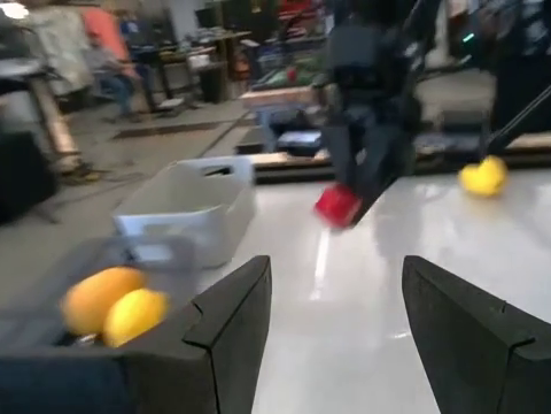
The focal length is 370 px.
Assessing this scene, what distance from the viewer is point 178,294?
366 mm

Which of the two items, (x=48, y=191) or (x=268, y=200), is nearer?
(x=268, y=200)

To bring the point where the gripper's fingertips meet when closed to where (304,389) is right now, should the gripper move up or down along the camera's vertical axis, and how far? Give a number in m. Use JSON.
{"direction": "down", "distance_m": 0.126}

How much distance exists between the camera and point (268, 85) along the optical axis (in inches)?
70.61

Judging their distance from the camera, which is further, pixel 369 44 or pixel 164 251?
pixel 164 251

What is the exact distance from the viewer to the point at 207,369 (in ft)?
0.183

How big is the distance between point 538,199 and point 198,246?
1.541ft

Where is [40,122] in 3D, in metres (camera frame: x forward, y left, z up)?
(3.612, 2.156, 0.779)

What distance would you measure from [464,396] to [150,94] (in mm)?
5337

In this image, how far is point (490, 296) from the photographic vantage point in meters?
0.075

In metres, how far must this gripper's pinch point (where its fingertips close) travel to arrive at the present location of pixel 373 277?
0.316

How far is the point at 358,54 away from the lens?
0.866ft

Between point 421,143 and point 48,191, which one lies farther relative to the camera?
point 48,191

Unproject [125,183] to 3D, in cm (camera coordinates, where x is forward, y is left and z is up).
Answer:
(335.7, 129.5, 20.4)

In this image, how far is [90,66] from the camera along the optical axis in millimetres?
4391

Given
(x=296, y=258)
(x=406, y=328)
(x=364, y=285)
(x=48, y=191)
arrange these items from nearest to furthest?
(x=406, y=328) → (x=364, y=285) → (x=296, y=258) → (x=48, y=191)

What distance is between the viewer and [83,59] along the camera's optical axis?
14.061 feet

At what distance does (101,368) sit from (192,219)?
0.409 meters

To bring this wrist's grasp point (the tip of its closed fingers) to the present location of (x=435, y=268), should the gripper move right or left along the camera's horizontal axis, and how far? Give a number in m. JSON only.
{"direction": "right", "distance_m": 0.021}

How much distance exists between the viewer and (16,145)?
303.4 cm

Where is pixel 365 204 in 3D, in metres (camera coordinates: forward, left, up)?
(0.288, -0.071, 0.002)

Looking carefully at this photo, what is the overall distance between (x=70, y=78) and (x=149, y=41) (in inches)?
42.07

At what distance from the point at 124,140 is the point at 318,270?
4.502 m

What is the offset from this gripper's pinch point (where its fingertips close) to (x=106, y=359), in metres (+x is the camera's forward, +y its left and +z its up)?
(-0.072, 0.036, 0.006)

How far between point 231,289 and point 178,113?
5.496 m

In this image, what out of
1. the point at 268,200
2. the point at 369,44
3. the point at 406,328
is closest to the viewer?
the point at 369,44

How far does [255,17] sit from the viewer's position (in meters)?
4.564
